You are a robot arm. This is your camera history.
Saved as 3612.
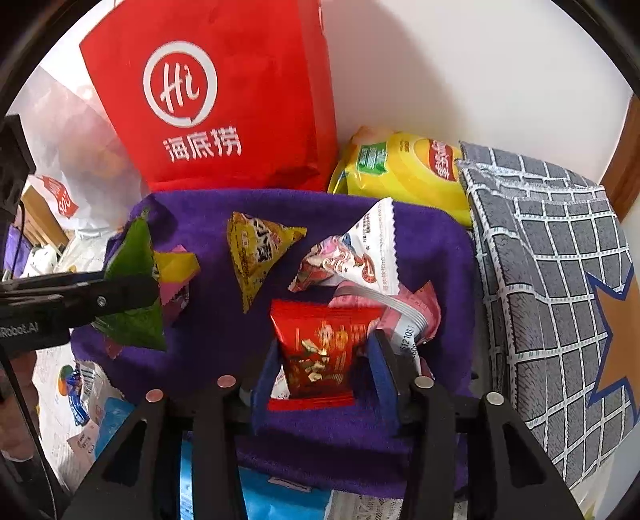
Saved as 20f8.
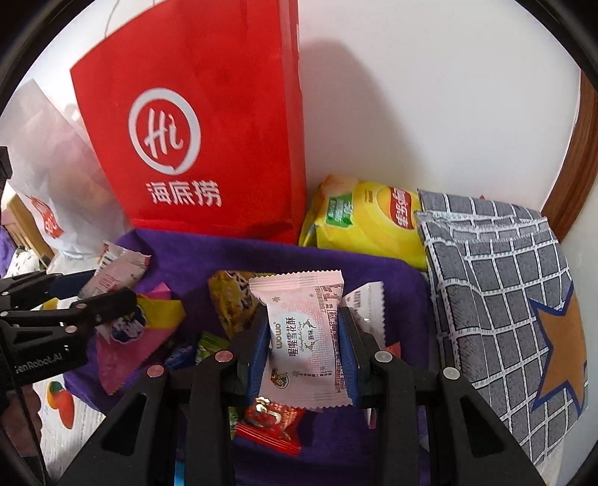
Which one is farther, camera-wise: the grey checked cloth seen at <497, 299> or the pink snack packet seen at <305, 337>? grey checked cloth
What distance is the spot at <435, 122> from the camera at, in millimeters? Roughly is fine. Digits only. 218
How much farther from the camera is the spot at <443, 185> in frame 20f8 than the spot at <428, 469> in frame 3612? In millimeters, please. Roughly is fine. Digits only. 238
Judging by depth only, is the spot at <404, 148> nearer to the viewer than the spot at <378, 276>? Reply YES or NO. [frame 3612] NO
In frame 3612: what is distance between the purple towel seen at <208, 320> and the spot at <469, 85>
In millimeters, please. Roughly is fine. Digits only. 362
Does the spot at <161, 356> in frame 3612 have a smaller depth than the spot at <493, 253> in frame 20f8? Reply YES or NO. YES
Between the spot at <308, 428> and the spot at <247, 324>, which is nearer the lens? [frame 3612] spot at <308, 428>
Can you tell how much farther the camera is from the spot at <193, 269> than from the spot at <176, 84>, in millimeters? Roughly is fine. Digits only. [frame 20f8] 124
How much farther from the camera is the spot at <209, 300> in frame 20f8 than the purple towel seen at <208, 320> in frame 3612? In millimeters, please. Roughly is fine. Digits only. 32
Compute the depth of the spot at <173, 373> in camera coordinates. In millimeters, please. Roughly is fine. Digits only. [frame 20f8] 68
